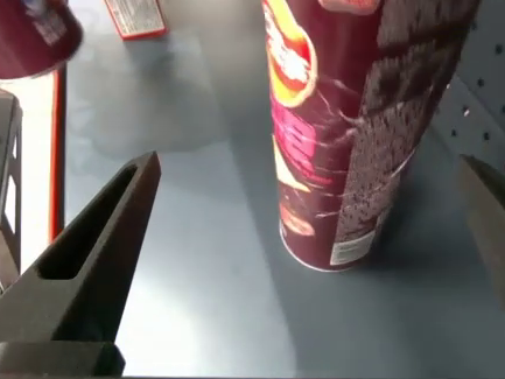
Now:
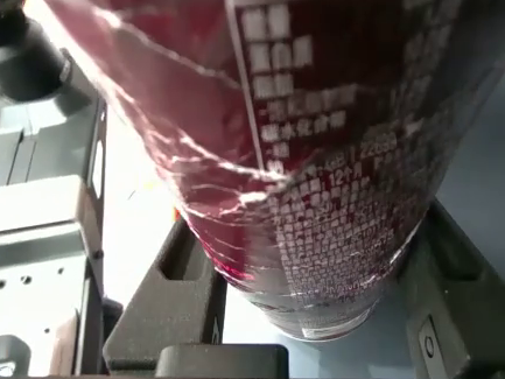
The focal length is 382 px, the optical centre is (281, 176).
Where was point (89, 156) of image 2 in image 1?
out of view
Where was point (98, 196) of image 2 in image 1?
[13, 231]
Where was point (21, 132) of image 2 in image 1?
out of view
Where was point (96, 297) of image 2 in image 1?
hidden
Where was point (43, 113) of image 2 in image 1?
out of view
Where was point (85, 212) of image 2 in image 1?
out of view
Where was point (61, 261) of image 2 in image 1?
out of view
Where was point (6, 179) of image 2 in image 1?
out of view
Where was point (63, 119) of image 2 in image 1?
out of view
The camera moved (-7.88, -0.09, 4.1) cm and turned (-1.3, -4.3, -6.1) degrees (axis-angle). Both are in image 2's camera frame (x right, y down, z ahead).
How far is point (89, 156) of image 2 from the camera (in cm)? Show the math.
Match in image 1: out of view, so can't triangulate
Depth ≈ 40.9 cm
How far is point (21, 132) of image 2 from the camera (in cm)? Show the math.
Match in image 1: out of view, so can't triangulate
Depth ≈ 42.7 cm
